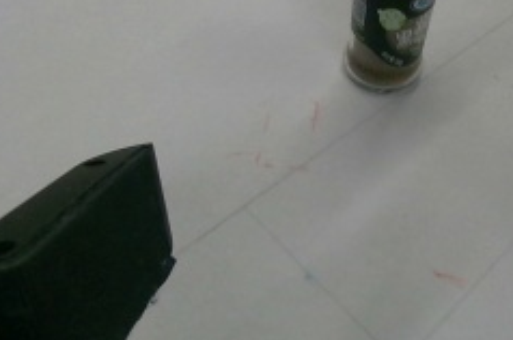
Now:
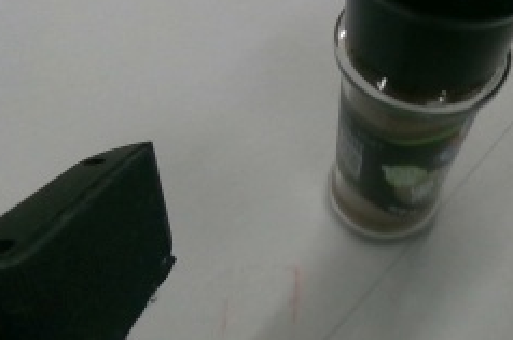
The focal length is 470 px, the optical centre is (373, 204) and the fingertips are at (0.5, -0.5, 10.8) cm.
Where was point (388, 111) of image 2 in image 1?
out of view
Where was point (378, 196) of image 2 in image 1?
[375, 41]
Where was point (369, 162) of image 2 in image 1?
[370, 8]
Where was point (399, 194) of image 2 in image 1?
[389, 38]
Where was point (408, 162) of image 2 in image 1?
[394, 6]
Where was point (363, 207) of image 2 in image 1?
[365, 58]
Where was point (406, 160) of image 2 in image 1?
[393, 3]
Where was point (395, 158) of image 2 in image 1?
[386, 1]
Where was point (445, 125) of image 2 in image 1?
out of view
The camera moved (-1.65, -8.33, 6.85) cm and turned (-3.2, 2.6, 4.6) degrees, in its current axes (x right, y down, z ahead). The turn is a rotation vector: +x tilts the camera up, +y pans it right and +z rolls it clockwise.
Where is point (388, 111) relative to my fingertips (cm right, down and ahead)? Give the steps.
In image 1: out of view, so can't triangulate
Depth ≈ 11.0 cm
Right of the camera = (x - centre x) · depth / focal length = (388 - 373) · 11.0 / 470 = 0.4 cm
Down from the camera = (y - centre y) · depth / focal length = (111 - 204) · 11.0 / 470 = -2.2 cm
From the fingertips = (right, down, depth) - fingertips = (0.4, -2.2, 11.0) - (0.5, -0.5, 10.8) = (-0.1, -1.7, 0.2) cm
Between the fingers? maybe
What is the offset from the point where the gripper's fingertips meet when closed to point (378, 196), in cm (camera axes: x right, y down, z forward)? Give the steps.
In image 1: (375, 41)
Lens distortion: small
Corrected for the turn = (375, 41) rotated by (3.2, -2.6, -4.6) degrees = (339, 12)
Parallax in y = 12 - 196 = -184 px
Pixels from centre = 12 - 204 = -192 px
Depth = (focal length · move down - pixels from centre · move ahead) / parallax = (470 · (-8.33) - (-192) · 6.85) / (-184) = (-3915.1 - (-1315.2)) / (-184) = -2599.9 / (-184) = 14.1 cm
Right of the camera = (x - centre x) · depth / focal length = (378 - 373) · 14.1 / 470 = 0.1 cm
Down from the camera = (y - centre y) · depth / focal length = (196 - 204) · 14.1 / 470 = -0.2 cm
From the fingertips = (right, down, depth) - fingertips = (0.1, -0.2, 14.1) - (0.5, -0.5, 10.8) = (-0.4, 0.3, 3.3) cm
Between the fingers? no
